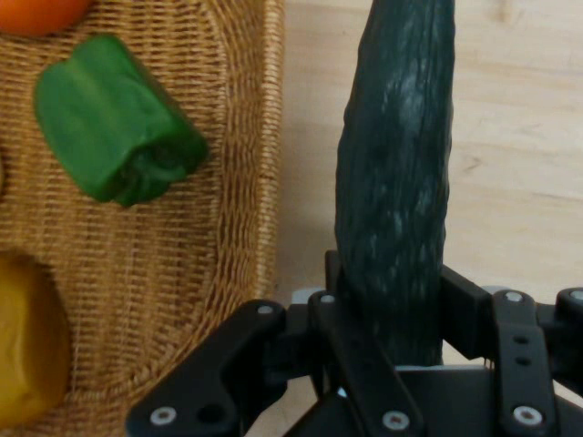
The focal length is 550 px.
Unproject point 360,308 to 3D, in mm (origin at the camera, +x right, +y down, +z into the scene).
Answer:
(19, 25, 154)

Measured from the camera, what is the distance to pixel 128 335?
32.3 cm

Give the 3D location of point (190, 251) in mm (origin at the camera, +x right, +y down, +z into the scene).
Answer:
(-59, 20, 323)

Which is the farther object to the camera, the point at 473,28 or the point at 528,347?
the point at 473,28

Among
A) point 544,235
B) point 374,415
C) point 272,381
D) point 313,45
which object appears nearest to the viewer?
point 374,415

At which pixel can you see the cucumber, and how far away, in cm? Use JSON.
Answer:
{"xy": [397, 209], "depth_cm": 15.1}

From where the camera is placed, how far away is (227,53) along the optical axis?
33.4cm

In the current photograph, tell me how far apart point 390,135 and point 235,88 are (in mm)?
198

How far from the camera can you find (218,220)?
1.057ft

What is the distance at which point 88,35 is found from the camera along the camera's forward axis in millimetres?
353

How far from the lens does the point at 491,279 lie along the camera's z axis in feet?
0.99

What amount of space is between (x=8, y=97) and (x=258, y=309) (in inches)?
11.23

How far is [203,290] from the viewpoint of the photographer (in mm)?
319

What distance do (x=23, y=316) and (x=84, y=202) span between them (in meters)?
0.08

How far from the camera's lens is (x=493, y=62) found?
1.048ft

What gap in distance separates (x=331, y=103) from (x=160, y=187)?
112 millimetres

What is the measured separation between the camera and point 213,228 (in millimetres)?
323

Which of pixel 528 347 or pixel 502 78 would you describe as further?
pixel 502 78
